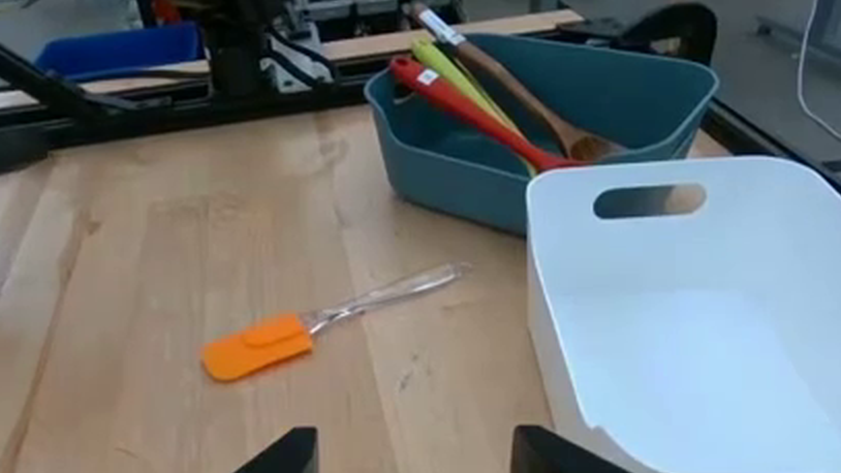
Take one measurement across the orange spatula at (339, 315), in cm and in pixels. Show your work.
Actual size ≈ 17.3 cm
Opposite edges: (204, 367), (469, 266)
Apparent size = sqrt((469 - 204)^2 + (367 - 266)^2) = 284 px
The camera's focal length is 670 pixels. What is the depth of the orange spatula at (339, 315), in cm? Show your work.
Depth = focal length * actual size / apparent size = 670 * 17.3 / 284 = 40.8 cm
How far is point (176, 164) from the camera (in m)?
0.57
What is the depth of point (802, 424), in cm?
30.2
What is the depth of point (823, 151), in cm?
213.0
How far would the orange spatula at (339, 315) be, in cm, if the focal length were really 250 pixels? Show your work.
Depth = focal length * actual size / apparent size = 250 * 17.3 / 284 = 15.2 cm
